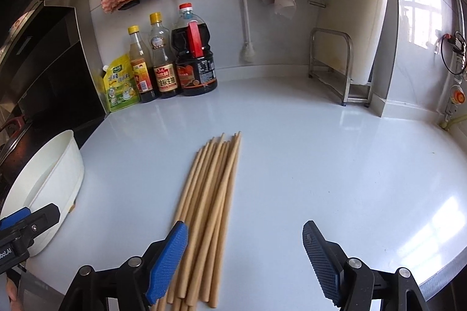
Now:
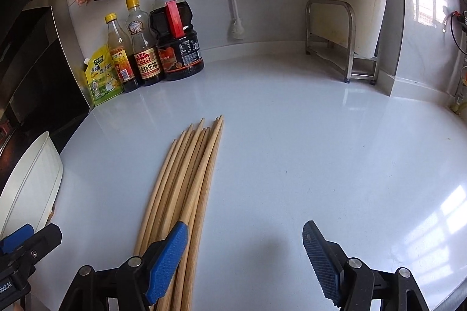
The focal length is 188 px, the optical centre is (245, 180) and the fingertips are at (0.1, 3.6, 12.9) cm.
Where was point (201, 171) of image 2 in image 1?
[226, 178]
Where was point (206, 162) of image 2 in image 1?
[229, 170]
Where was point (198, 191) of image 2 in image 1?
[224, 193]
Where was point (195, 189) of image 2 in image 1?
[222, 191]
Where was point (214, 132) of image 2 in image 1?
[234, 145]
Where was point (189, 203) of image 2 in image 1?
[218, 203]
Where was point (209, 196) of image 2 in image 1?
[232, 198]
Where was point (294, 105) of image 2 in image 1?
[298, 125]
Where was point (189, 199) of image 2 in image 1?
[217, 200]
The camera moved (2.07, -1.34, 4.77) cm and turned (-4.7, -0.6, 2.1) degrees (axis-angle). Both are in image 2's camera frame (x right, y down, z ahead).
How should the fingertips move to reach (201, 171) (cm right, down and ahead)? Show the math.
Match in image 1: (226, 178)
Lens distortion: small
With the camera's turn undone = (226, 178) rotated by (4.7, 0.6, -2.1) degrees = (228, 163)
Parallax in x = 228 - 201 = 27 px
Pixels from centre = 228 - 245 = -17 px
Depth = (focal length * move right - pixels from centre * move ahead) / parallax = (188 * 2.07 - (-17) * 4.77) / 27 = (389.16 - (-81.09)) / 27 = 470.25 / 27 = 17.4 cm
Right of the camera = (x - centre x) * depth / focal length = (201 - 245) * 17.4 / 188 = -4.1 cm
Down from the camera = (y - centre y) * depth / focal length = (171 - 180) * 17.4 / 188 = -0.8 cm
From the fingertips = (right, down, depth) - fingertips = (-4.1, -0.8, 17.4) - (0.1, 3.6, 12.9) = (-4.2, -4.4, 4.5) cm
Between the fingers? no
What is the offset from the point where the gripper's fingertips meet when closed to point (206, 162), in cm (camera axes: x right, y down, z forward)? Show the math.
Match in image 1: (229, 170)
Lens distortion: small
With the camera's turn undone = (229, 170) rotated by (4.7, 0.6, -2.1) degrees = (230, 155)
Parallax in x = 230 - 206 = 24 px
Pixels from centre = 230 - 245 = -15 px
Depth = (focal length * move right - pixels from centre * move ahead) / parallax = (188 * 2.07 - (-15) * 4.77) / 24 = (389.16 - (-71.55)) / 24 = 460.71 / 24 = 19.2 cm
Right of the camera = (x - centre x) * depth / focal length = (206 - 245) * 19.2 / 188 = -4.0 cm
Down from the camera = (y - centre y) * depth / focal length = (162 - 180) * 19.2 / 188 = -1.8 cm
From the fingertips = (right, down, depth) - fingertips = (-4.0, -1.8, 19.2) - (0.1, 3.6, 12.9) = (-4.1, -5.4, 6.3) cm
Between the fingers? no
